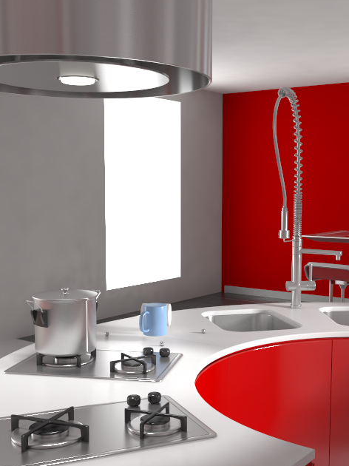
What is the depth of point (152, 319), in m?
2.180
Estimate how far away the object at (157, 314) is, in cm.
235.0
